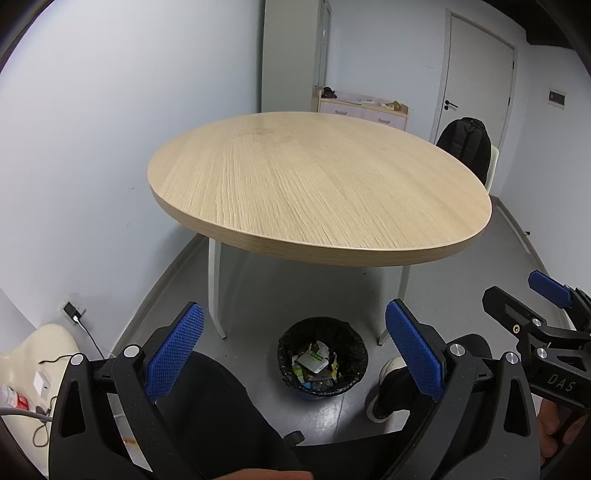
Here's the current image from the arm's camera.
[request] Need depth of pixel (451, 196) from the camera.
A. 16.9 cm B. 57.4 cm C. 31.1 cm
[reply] C. 31.1 cm
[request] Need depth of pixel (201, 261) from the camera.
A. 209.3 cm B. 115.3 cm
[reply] B. 115.3 cm
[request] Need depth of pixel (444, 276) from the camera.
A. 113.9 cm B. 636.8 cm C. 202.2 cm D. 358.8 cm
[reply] A. 113.9 cm
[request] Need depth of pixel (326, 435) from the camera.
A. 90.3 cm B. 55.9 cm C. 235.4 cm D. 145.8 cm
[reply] B. 55.9 cm
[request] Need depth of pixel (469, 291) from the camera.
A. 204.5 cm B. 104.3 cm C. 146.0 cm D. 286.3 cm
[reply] B. 104.3 cm
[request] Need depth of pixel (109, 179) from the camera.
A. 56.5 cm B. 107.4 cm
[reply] A. 56.5 cm
